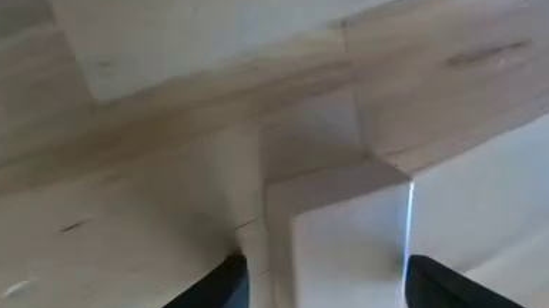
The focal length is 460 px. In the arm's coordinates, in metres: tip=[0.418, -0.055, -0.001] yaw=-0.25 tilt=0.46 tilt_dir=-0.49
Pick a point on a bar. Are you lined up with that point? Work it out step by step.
Bar: at (345, 294)
Where the gripper would land: (332, 276)
Error right in the picture ≈ -0.001 m
Error up in the picture ≈ 0.001 m
Picture right, in the arm's axes = (cos(yaw), sin(yaw)) = (cos(-0.25), sin(-0.25)) = (0.969, -0.247)
Picture up, in the arm's axes = (-sin(yaw), cos(yaw)) = (0.247, 0.969)
Move = error right · picture right + error up · picture up = -0.001 · (0.969, -0.247) + 0.001 · (0.247, 0.969) = (-0.001, 0.001) m
New position = tip + move = (0.418, -0.055) + (-0.001, 0.001) = (0.417, -0.054) m
Length of the move = √((-0.001)² + 0.001²) = 0.001 m
Lined up (within 0.02 m)? 0.001 < 0.02, so yes
